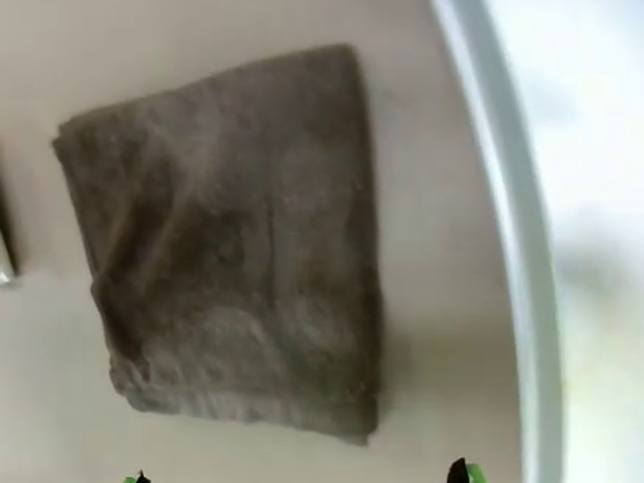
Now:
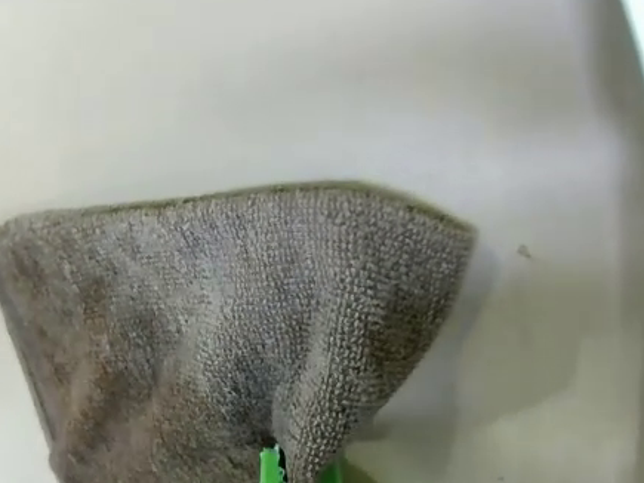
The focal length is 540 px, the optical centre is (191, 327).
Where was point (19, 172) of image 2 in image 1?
[81, 86]
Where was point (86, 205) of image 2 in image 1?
[125, 102]
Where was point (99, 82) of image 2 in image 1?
[135, 24]
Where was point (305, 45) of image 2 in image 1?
out of view
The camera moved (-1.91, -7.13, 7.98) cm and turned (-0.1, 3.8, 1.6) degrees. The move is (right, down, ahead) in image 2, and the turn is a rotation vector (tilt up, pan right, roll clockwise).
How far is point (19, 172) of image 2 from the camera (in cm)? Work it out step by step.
In image 1: (81, 86)
Lens distortion: too large to triangulate
Depth by eye ≈ 17.8 cm
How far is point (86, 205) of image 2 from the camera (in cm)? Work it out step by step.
In image 1: (125, 102)
Lens distortion: too large to triangulate
Depth by eye ≈ 16.8 cm
